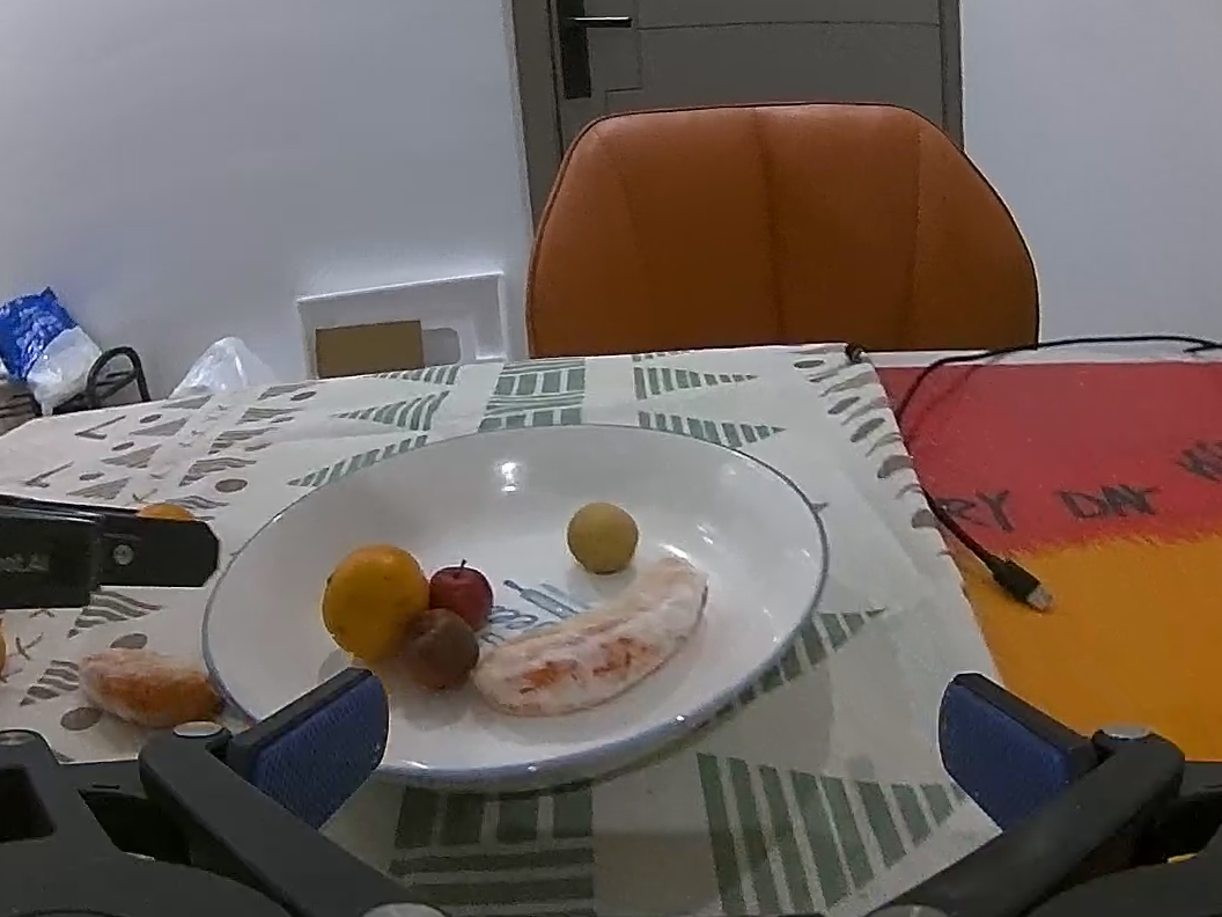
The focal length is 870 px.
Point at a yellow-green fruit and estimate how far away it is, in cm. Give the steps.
Position in the image: (605, 534)
Edges: (567, 538), (638, 538)
Apparent size = 638 - 567 = 71 px
Real size ≈ 2.6 cm
Depth = focal length · real size / apparent size = 870 · 2.6 / 71 = 31.9 cm
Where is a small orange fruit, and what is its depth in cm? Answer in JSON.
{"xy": [374, 592], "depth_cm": 26.5}
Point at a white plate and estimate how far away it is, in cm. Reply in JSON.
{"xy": [490, 497], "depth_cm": 35.3}
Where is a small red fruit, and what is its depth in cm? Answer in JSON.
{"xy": [463, 592], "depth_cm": 28.7}
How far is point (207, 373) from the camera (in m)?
1.616
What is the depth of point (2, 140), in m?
1.550
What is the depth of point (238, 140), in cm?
160.1
